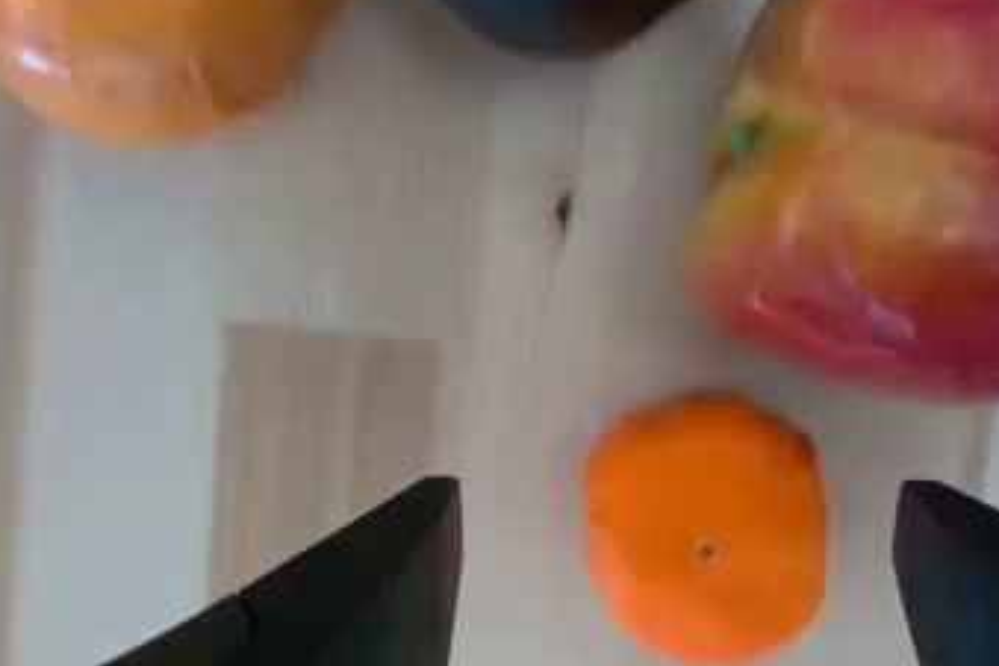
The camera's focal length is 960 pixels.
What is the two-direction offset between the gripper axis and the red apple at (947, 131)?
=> right: 1.2 in; up: 1.6 in
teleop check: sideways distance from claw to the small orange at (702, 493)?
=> right: 0.2 in
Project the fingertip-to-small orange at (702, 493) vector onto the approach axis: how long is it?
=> 1.1 in
